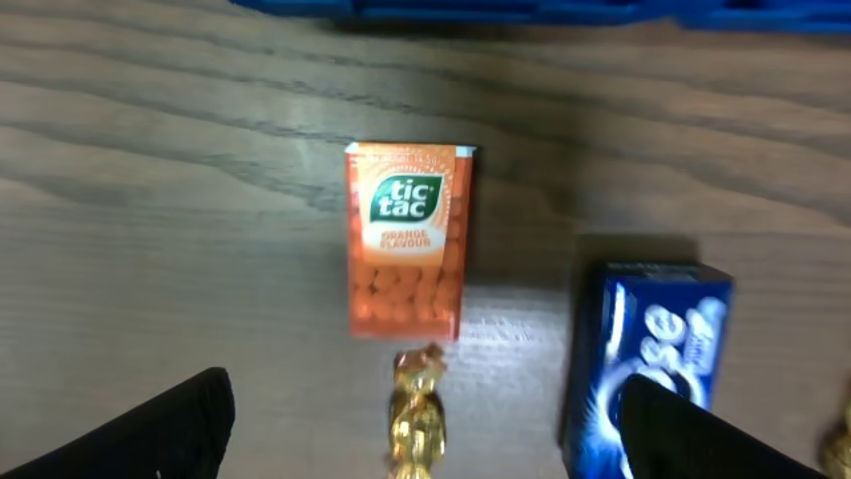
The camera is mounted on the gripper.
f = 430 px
Let me know the depth of the orange box. [inches]
Answer:
About 5.2 inches.
Let me know the depth of the blue candy pack located at (x=654, y=310). [inches]
Answer:
About 5.1 inches.
Before the grasp: does the orange box fit within a 0.7 inches grip aperture?
Answer:
Nope.
